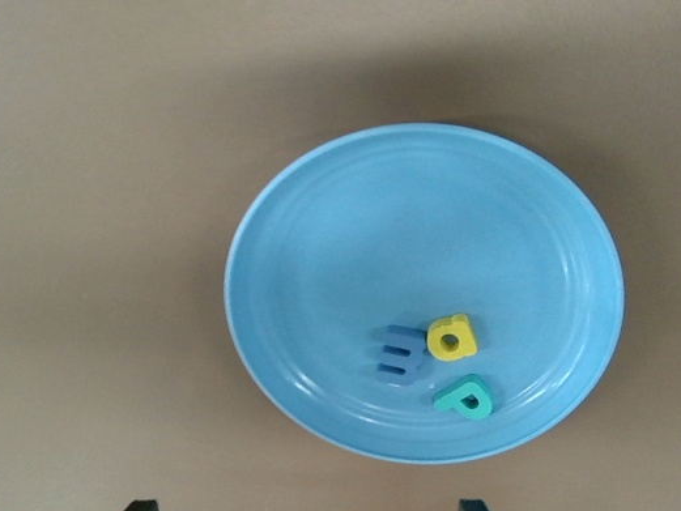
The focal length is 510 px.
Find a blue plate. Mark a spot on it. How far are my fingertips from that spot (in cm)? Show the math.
Where the fingertips would meet: at (310, 510), depth ≈ 16.4 cm
Blue plate: at (409, 225), depth ≈ 25.1 cm
Ahead = object depth - fingertip depth = 25.1 - 16.4 = 8.7 cm
Right of the fingertips ≈ 4.4 cm
Down from the fingertips ≈ -10.9 cm
Total distance = √(ahead² + right² + down²) = √(8.7² + 4.4² + (-10.9)²) = 14.6 cm
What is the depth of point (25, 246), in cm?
29.7
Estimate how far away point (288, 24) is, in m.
0.216
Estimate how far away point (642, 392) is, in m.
0.285
